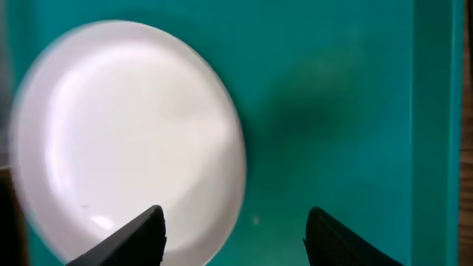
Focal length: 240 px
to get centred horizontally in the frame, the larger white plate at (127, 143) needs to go right.
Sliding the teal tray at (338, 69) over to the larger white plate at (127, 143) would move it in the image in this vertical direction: down.
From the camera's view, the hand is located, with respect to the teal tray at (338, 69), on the left.
